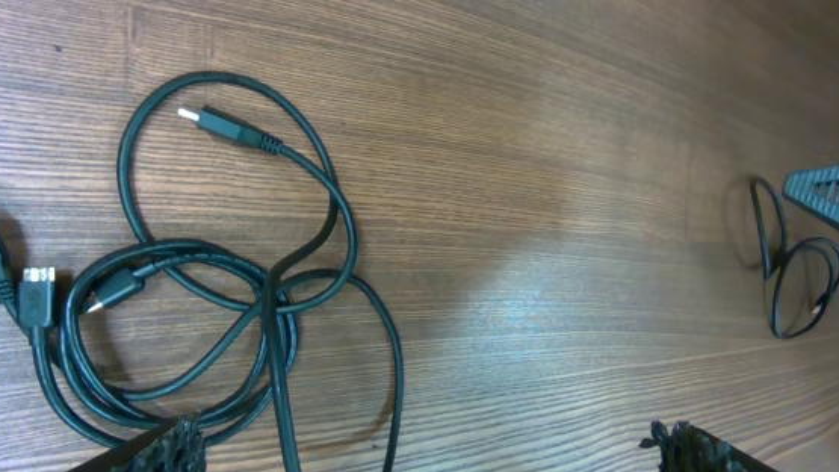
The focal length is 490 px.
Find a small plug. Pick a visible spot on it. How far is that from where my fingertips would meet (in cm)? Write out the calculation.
Where the fingertips would meet: at (439, 447), depth: about 9.5 cm
Small plug: at (38, 286), depth: about 21.3 cm
Ahead = object depth - fingertip depth = 21.3 - 9.5 = 11.8 cm
Right of the fingertips: about -17.7 cm
Down from the fingertips: about -2.8 cm
Straight-line distance = sqrt(ahead^2 + right^2 + down^2) = sqrt(11.8^2 + (-17.7)^2 + (-2.8)^2) = 21.5 cm
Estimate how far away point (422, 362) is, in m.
0.333
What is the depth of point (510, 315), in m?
0.373
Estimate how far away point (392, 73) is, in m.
0.319
